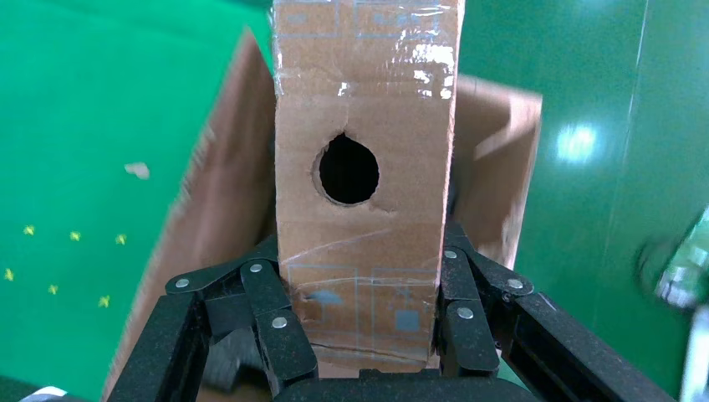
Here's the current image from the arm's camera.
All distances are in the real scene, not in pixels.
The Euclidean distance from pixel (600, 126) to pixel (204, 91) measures 576 millimeters.
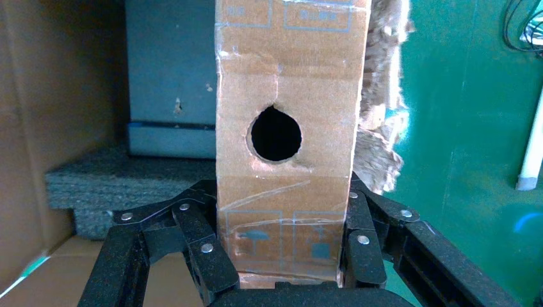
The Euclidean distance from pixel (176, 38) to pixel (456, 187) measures 447 millimeters.
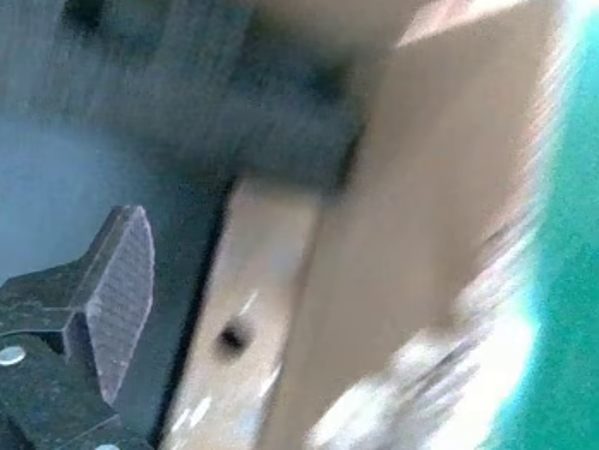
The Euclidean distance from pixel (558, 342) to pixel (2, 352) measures 384 millimeters.
